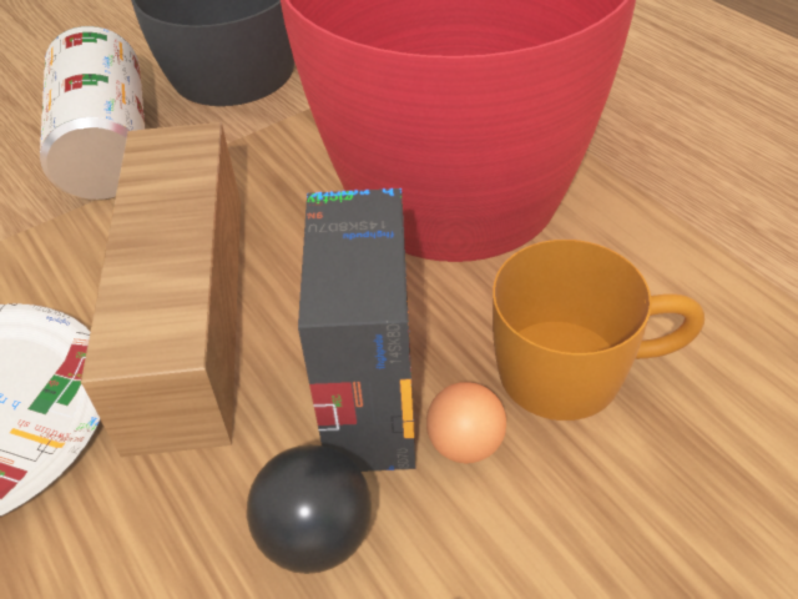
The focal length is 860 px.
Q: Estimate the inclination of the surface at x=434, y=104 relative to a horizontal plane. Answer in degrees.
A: 85
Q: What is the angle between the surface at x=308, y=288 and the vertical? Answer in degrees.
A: 88
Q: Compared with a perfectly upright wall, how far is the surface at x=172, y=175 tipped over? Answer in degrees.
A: 90
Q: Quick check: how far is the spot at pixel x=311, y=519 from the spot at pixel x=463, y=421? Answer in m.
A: 0.089
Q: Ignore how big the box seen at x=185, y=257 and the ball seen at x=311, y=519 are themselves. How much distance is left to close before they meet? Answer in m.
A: 0.043
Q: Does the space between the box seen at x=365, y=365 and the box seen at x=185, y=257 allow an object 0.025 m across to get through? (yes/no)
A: yes
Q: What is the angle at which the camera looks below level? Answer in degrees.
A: 48
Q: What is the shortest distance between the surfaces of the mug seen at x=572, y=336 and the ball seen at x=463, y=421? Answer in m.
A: 0.014
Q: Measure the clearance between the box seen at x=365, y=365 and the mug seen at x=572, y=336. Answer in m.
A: 0.043
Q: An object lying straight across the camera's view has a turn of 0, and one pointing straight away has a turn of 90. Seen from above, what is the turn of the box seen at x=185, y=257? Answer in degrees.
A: 84
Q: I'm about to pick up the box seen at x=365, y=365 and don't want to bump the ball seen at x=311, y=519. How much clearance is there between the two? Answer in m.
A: 0.006
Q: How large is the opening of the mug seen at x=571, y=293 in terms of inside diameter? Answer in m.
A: 0.075
